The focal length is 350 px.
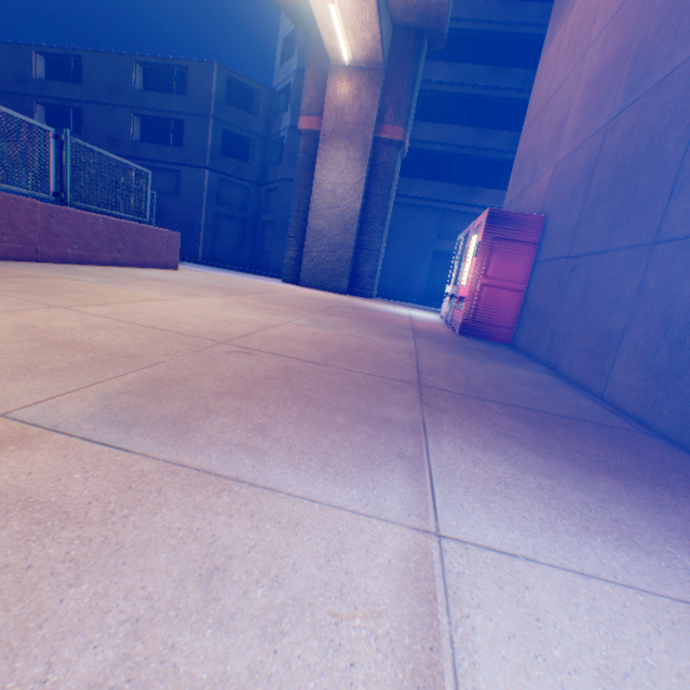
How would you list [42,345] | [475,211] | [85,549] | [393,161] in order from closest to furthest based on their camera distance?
[85,549] < [42,345] < [393,161] < [475,211]

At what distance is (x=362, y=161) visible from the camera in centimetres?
986

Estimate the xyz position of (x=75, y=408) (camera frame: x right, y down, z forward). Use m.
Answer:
(-1.05, 0.25, 1.34)

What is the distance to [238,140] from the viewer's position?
76.3 feet

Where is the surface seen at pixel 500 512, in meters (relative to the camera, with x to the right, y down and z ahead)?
(0.52, 0.56, 1.16)

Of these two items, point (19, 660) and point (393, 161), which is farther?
point (393, 161)

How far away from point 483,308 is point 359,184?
6.23m

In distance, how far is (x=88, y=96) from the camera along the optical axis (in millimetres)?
22690

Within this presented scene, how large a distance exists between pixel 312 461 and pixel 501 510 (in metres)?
0.67

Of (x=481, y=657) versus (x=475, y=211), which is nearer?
(x=481, y=657)

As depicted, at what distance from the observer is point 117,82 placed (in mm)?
22188

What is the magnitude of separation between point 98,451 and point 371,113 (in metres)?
11.0

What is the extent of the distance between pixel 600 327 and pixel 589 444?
179 centimetres

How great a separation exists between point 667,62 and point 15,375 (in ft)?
17.1

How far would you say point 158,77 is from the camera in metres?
22.5

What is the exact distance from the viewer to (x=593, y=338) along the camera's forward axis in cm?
328

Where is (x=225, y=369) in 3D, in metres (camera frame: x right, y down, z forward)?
(-0.72, 0.15, 2.08)

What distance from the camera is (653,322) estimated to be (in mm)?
2540

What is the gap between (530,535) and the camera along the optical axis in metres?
1.07

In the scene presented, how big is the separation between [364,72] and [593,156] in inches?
311

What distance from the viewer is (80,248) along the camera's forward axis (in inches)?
242

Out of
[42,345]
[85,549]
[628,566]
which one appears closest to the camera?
[85,549]

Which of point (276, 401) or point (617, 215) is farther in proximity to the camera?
point (617, 215)
